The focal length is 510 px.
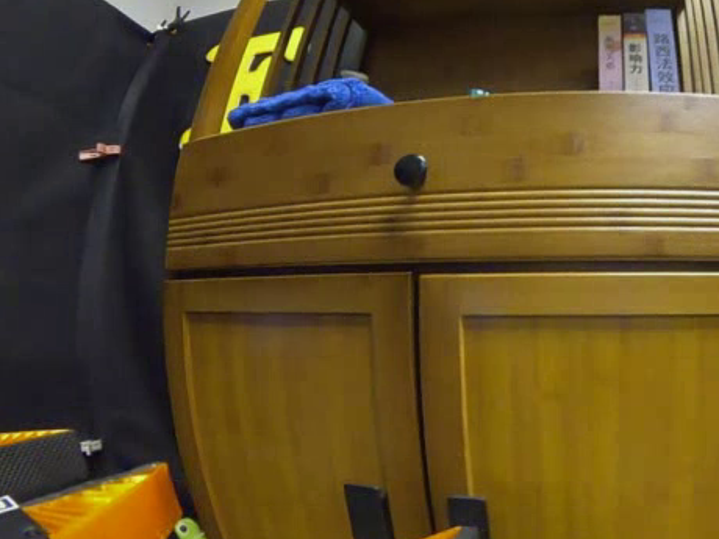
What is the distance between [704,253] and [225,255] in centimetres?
40.3

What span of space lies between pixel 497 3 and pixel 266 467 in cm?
81.4

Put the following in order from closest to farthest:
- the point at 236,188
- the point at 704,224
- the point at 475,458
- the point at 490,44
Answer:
the point at 704,224
the point at 475,458
the point at 236,188
the point at 490,44

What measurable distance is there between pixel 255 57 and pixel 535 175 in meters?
0.869

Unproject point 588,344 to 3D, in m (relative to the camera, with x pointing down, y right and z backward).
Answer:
(0.061, 0.160, -0.321)

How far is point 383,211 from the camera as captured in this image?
39.6 centimetres

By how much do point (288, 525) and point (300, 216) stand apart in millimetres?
314

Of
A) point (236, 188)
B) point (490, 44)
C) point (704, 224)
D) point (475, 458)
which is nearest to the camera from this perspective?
point (704, 224)

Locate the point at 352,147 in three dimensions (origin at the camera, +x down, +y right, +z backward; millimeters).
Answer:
(-114, -12, -417)

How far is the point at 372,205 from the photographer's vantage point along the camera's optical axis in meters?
0.401

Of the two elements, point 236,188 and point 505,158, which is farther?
point 236,188

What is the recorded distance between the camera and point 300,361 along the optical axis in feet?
1.371

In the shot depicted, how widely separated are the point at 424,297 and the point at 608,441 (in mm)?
184

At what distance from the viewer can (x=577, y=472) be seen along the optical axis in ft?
1.044

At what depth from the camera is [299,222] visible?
1.411ft

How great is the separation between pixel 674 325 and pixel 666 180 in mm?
123

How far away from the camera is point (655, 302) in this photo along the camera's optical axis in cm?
30.0

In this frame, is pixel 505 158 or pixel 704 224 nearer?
pixel 704 224

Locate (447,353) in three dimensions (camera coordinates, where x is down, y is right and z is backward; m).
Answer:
(0.071, 0.065, -0.365)

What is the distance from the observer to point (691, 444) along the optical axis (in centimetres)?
28.0

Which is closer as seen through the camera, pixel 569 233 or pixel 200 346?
pixel 569 233

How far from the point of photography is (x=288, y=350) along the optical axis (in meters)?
0.424

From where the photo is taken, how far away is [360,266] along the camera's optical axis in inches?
16.10
